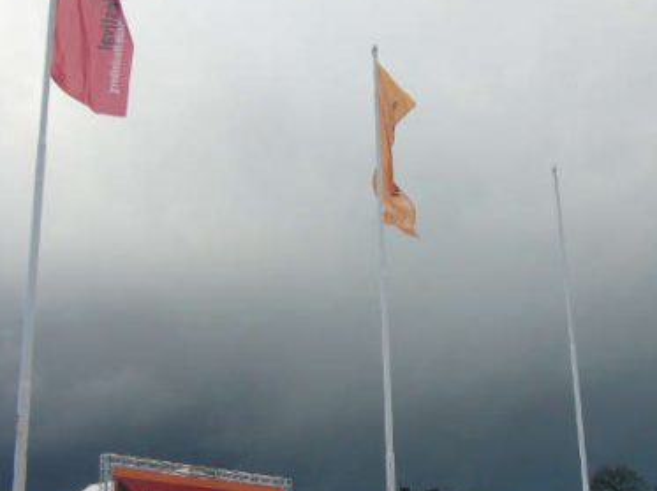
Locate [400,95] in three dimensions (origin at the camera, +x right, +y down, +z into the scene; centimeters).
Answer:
(150, -310, 2075)

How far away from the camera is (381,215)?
1976 centimetres

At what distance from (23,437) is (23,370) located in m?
1.30

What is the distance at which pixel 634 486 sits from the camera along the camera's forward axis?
70.9m

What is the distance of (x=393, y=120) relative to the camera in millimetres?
20460

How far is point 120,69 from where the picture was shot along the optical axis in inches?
796

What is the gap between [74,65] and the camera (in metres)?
20.1

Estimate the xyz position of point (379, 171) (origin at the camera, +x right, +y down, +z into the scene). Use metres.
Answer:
(1.03, -1.48, 20.01)

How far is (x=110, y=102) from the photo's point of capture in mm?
19855

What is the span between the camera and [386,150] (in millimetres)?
20162

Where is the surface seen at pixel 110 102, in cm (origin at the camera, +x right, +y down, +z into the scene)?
(-432, -281, 1986)

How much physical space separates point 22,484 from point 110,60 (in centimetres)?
859

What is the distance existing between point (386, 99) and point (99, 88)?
18.9 feet

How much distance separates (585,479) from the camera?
24.4 metres

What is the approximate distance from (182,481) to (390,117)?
1226 centimetres

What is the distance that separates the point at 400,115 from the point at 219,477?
12.7 metres

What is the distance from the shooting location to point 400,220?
19.9 meters
